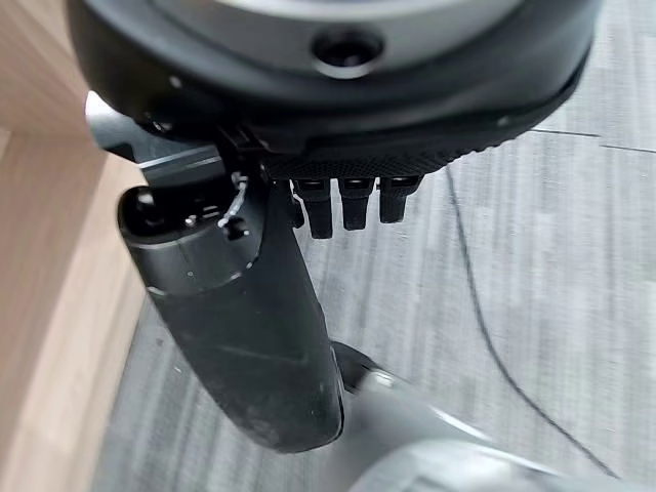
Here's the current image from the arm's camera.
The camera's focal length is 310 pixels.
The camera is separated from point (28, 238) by 51.6 cm.
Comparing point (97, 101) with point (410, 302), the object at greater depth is point (410, 302).
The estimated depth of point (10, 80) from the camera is 40.1 cm.
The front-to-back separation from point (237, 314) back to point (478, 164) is 53.5 cm.
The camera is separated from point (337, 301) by 54.9 cm.
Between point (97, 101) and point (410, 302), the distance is 53.7 cm.
